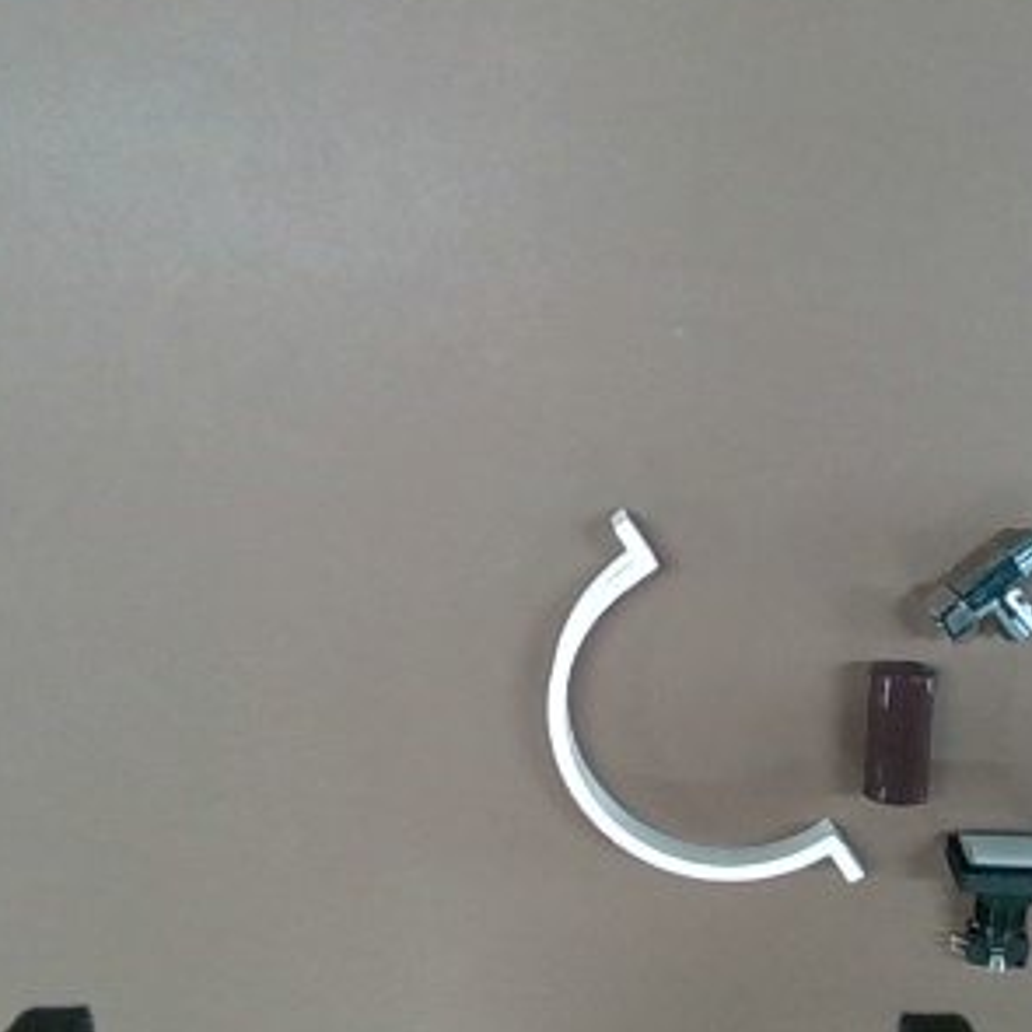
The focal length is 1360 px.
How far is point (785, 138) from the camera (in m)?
0.582
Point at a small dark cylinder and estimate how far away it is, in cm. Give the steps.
Location: (900, 687)
Edges: (896, 803), (903, 663)
Apparent size = sqrt((903 - 896)**2 + (803 - 663)**2) = 140 px
True size ~ 6.4 cm
Distance from the camera = focal length * true size / apparent size = 1360 * 6.4 / 140 = 62.2 cm
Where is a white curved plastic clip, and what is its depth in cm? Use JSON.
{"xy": [816, 844], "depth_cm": 62.2}
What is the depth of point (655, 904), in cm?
64.9
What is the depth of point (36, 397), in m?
0.615
